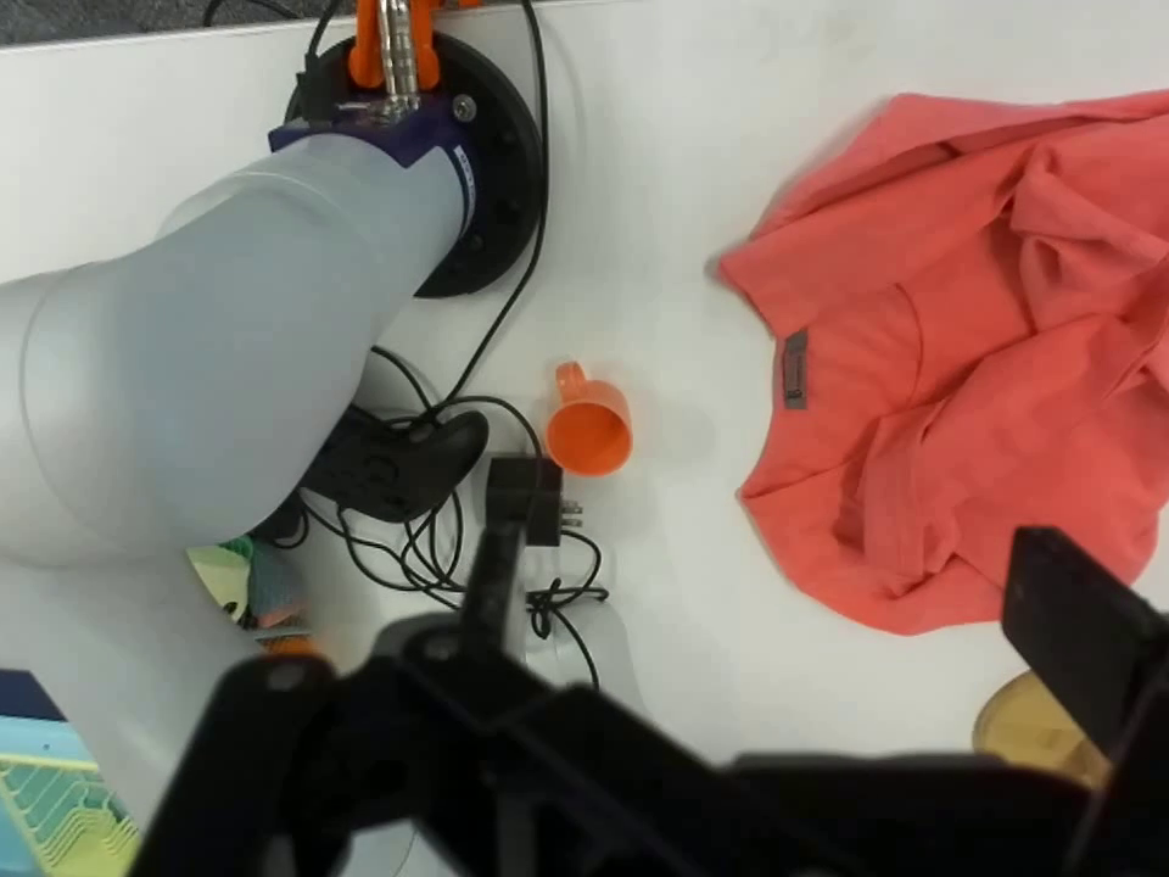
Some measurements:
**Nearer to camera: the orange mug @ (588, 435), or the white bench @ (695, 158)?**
The white bench.

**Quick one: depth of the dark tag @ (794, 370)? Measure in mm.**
Approximately 578 mm.

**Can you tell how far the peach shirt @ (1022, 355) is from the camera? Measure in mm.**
Approximately 526 mm.

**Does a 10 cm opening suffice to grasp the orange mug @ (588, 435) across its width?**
Yes.

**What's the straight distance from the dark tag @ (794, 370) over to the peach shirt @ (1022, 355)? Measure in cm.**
Approximately 13.3 cm.

